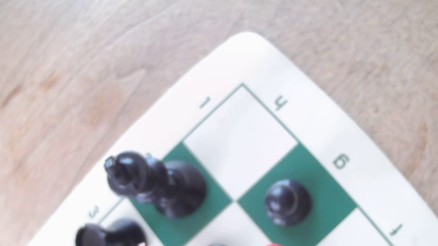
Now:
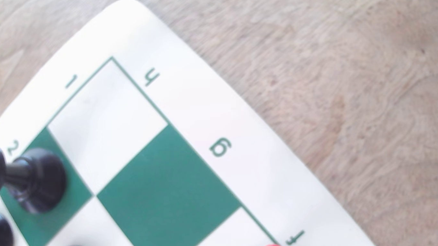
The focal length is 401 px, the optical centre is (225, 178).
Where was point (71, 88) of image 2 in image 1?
[205, 109]
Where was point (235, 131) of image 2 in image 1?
[352, 148]
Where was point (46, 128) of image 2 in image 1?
[182, 142]
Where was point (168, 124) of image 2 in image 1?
[298, 142]
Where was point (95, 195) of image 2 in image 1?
[235, 201]
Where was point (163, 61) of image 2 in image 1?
[289, 90]
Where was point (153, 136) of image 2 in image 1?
[286, 152]
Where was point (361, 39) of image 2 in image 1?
[436, 76]
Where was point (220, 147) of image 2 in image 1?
[340, 161]
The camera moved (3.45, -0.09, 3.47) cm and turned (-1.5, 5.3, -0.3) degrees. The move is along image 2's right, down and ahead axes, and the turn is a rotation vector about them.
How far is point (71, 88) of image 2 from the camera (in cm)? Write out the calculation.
In image 1: (205, 109)
Lens distortion: too large to triangulate
Depth ≈ 14.2 cm
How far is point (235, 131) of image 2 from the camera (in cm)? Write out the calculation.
In image 1: (352, 148)
Lens distortion: too large to triangulate
Depth ≈ 13.0 cm
